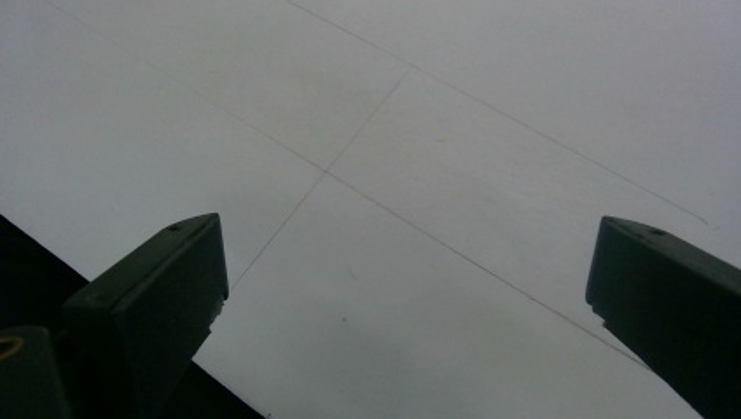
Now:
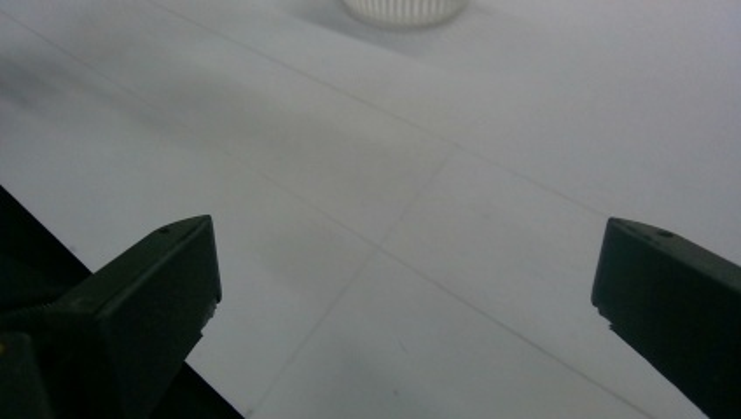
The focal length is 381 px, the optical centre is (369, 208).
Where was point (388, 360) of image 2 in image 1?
[337, 288]
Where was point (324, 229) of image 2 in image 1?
[267, 153]
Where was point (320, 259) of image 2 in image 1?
[263, 185]
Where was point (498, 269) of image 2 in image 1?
[452, 196]
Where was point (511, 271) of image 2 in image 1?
[465, 198]
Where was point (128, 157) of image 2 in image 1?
[22, 65]
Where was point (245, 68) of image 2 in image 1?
out of view
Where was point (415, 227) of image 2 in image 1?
[367, 152]
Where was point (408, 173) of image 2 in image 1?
[360, 95]
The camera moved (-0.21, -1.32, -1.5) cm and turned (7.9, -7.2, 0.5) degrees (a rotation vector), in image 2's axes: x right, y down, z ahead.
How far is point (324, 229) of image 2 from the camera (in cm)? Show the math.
Match in image 1: (267, 153)
Lens distortion: small
Corrected for the turn = (267, 153) rotated by (-7.9, 7.2, -0.5) degrees = (317, 207)
Shift in y = 207 - 229 = -22 px
Pixels from centre = 207 - 208 = -1 px
Depth = (focal length * move down - pixels from centre * move ahead) / shift = (381 * (-1.32) - (-1) * (-1.5)) / (-22) = (-502.92 - 1.5) / (-22) = -504.42 / (-22) = 22.9 cm
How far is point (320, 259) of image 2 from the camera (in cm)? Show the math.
Match in image 1: (263, 185)
Lens distortion: small
Corrected for the turn = (263, 185) rotated by (-7.9, 7.2, -0.5) degrees = (313, 238)
Shift in y = 238 - 259 = -21 px
Pixels from centre = 238 - 208 = 30 px
Depth = (focal length * move down - pixels from centre * move ahead) / shift = (381 * (-1.32) - 30 * (-1.5)) / (-21) = (-502.92 - (-45)) / (-21) = -457.92 / (-21) = 21.8 cm
